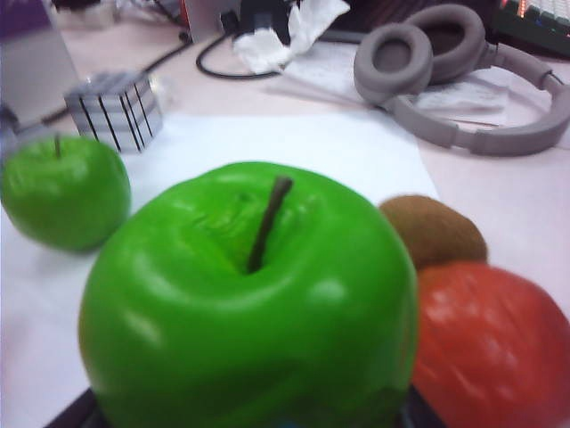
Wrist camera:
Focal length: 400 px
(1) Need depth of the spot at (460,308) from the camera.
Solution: 15.6 centimeters
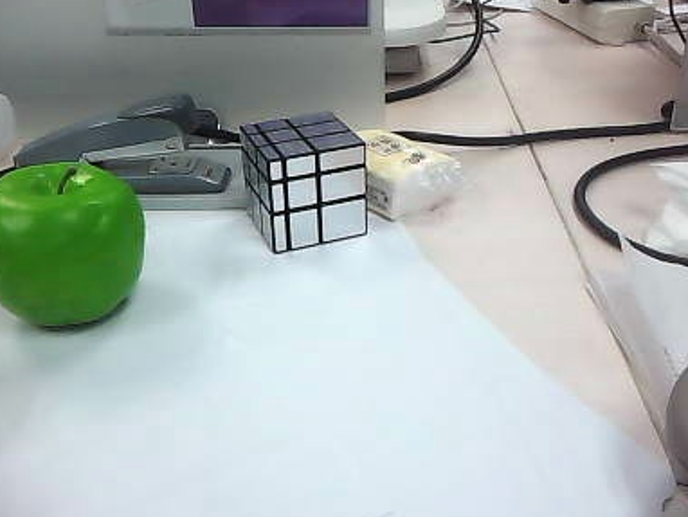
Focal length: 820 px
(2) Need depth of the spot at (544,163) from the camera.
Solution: 55.8 centimeters
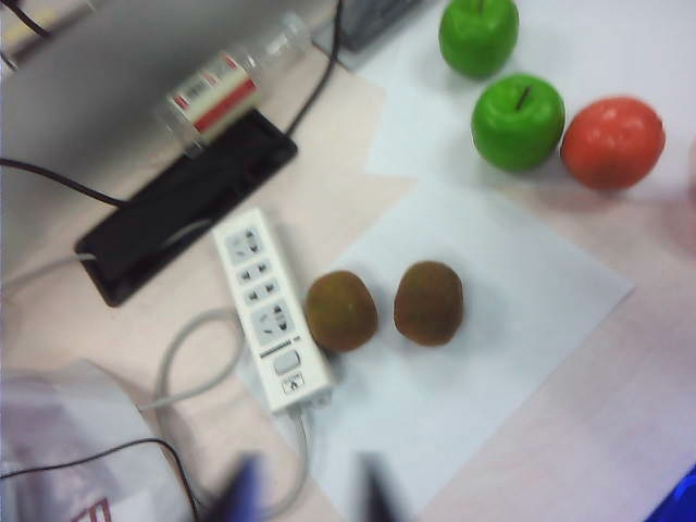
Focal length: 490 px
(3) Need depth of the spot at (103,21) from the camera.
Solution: 48.0 centimeters
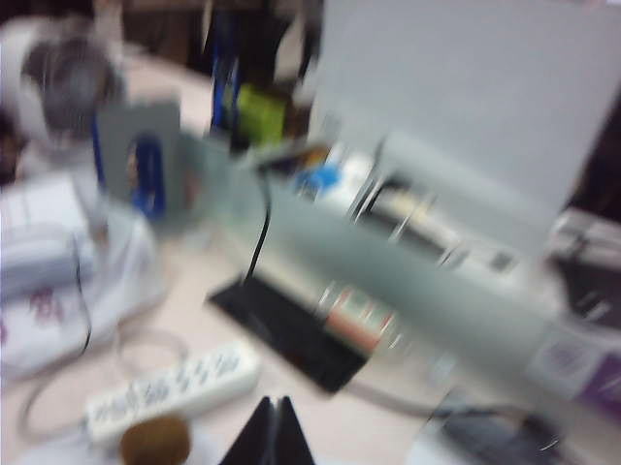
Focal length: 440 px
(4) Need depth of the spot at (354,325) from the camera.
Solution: 61.8 centimeters
